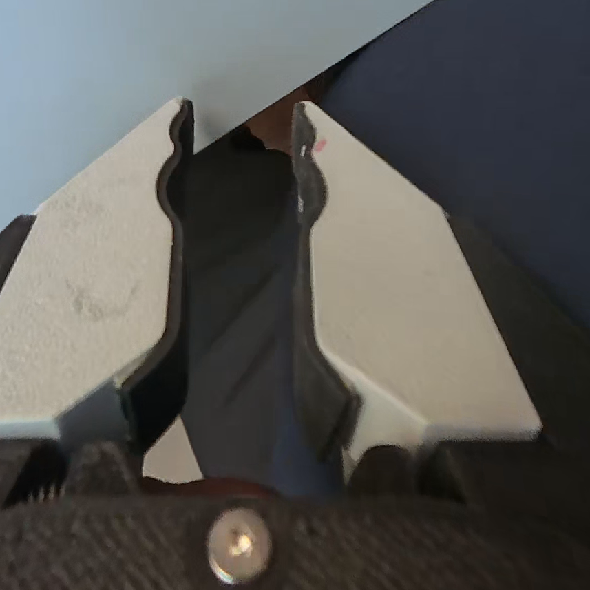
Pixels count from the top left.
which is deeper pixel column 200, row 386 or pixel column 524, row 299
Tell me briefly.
I'd go with pixel column 200, row 386.
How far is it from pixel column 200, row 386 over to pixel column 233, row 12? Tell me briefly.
About 117 millimetres, straight-line.
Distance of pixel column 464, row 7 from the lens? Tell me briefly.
The camera is 147 millimetres from pixel column 464, row 7.
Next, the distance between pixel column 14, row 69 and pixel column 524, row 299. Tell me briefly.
My estimate is 129 millimetres.
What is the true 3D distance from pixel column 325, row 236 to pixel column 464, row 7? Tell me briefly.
Just about 101 millimetres.
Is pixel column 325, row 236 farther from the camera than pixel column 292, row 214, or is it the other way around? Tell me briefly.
Pixel column 292, row 214 is more distant.
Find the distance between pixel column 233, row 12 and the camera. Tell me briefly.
It's about 138 millimetres away.
